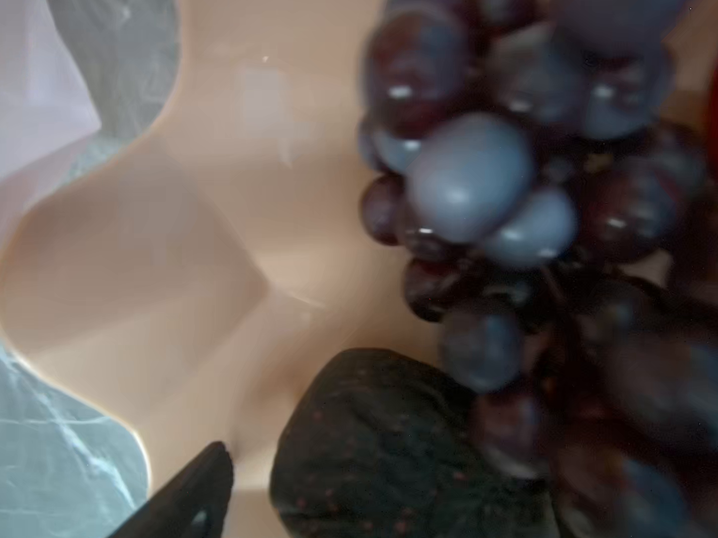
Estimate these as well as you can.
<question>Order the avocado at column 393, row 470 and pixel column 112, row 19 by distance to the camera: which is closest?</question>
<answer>The avocado at column 393, row 470.</answer>
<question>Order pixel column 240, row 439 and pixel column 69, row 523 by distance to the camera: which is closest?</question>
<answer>Pixel column 240, row 439.</answer>
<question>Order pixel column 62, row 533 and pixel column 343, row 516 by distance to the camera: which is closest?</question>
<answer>Pixel column 343, row 516.</answer>
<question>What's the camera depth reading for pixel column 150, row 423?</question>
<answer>~94 millimeters.</answer>
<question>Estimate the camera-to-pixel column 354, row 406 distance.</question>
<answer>~76 millimeters.</answer>
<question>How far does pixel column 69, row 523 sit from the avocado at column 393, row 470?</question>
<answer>~208 millimeters.</answer>
